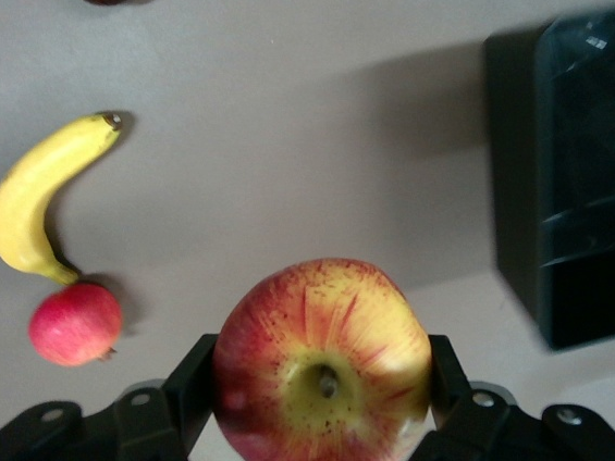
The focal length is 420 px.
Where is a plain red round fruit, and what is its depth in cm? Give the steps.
Location: (76, 323)
Endpoints: (63, 288), (88, 361)
Span in pixels = √((88 − 63)² + (361 − 288)²) = 77 px
Actual span ≈ 7.5 cm
Distance from the camera = focal length × actual span / span in pixels = 420 × 7.5 / 77 = 40.9 cm
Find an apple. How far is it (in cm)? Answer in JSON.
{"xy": [324, 359], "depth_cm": 12.3}
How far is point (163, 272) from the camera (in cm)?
45.5
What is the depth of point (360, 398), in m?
0.122
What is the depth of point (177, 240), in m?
0.443
